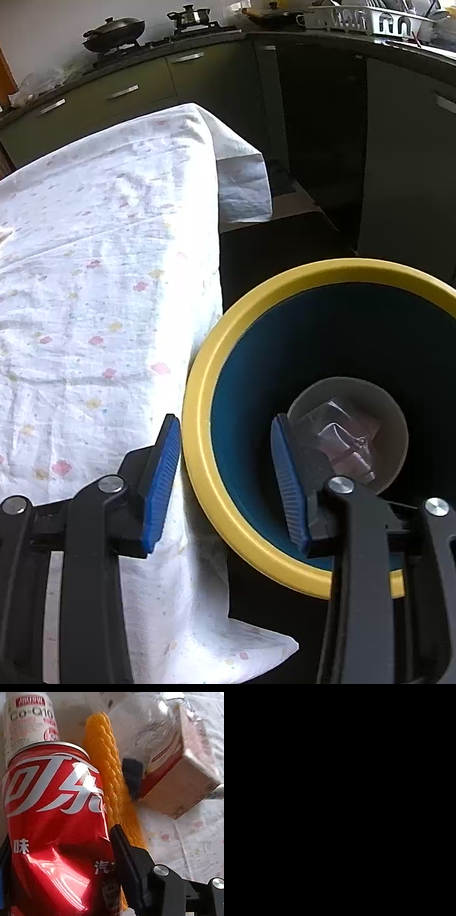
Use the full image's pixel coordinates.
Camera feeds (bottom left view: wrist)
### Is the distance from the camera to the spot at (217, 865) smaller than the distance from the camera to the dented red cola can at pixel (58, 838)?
no

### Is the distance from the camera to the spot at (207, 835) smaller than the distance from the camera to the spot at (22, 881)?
no

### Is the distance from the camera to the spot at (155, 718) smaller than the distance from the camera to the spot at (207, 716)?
yes

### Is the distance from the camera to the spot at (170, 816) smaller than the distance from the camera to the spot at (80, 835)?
no

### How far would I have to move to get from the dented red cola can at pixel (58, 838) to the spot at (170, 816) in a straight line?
It comes to 148 mm.

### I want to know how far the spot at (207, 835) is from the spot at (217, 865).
41 mm or so.

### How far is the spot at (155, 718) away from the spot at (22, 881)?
Somewhere around 144 mm.

